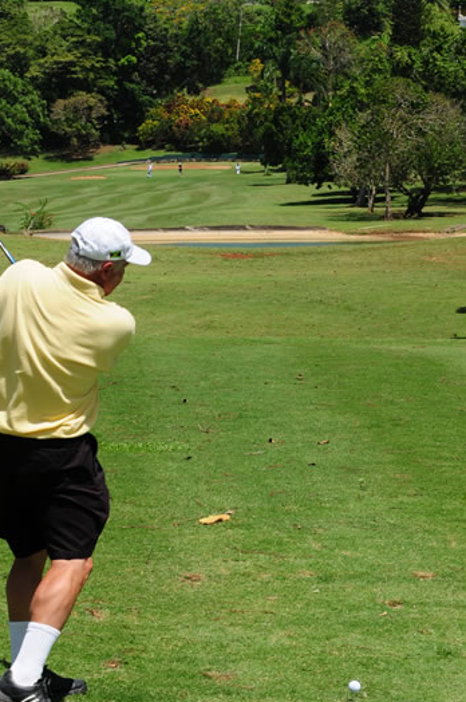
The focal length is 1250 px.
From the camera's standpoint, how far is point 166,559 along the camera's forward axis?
31.2 ft

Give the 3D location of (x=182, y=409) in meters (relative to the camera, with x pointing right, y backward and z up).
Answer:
(-0.69, -16.98, -0.79)

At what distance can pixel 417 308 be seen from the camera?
35.5 m

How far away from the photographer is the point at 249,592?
8661mm

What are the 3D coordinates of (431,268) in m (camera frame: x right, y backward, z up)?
(7.18, -45.19, 2.97)

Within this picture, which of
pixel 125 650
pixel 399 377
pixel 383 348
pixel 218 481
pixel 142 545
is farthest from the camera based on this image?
pixel 383 348

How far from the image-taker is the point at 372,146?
72465mm

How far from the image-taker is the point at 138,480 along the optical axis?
1242cm

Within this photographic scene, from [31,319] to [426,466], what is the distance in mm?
7855

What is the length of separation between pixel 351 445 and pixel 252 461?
154 centimetres

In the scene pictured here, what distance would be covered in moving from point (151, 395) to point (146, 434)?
3332mm

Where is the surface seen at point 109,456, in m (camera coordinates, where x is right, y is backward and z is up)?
(-1.36, -13.66, -1.15)

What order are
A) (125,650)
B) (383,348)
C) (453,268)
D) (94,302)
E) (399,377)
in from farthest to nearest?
(453,268) → (383,348) → (399,377) → (125,650) → (94,302)

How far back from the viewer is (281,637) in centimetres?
765

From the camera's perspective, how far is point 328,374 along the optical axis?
808 inches

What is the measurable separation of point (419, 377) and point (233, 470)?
25.8 feet

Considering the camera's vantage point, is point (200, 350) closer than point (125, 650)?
No

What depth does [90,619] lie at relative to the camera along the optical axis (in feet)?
26.1

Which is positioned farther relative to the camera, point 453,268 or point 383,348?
point 453,268

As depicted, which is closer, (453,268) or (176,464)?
(176,464)

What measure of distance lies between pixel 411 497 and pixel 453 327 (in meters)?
20.8

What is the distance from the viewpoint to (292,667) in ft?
23.2

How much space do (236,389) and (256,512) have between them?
25.8 feet
